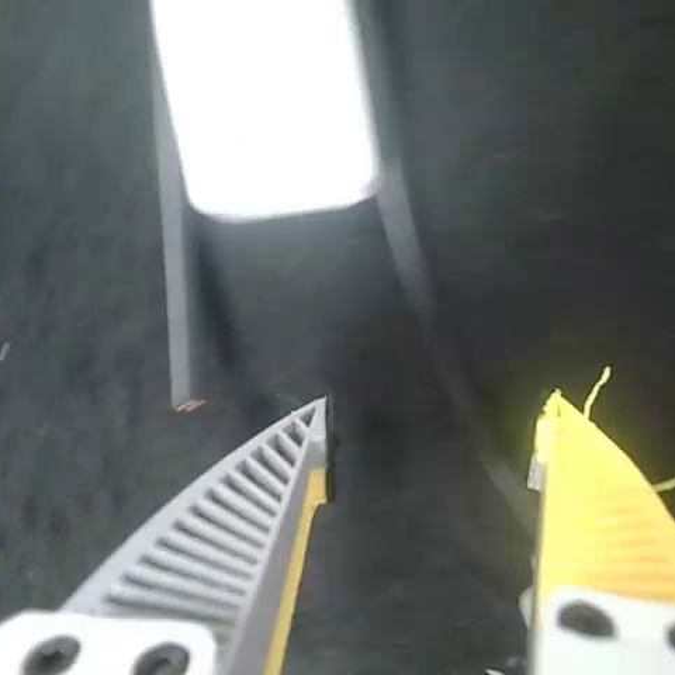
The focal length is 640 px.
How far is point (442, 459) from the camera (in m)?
0.140
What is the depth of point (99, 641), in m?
0.069
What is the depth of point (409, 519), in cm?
14.1
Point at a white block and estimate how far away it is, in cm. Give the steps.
Location: (267, 106)
Edges: (170, 114), (365, 88)
Size in the image = √((365 - 170)² + (114 - 88)²) = 197 px
True size ≈ 3.8 cm
Distance from the camera = focal length × true size / size in the image = 640 × 3.8 / 197 = 12.3 cm
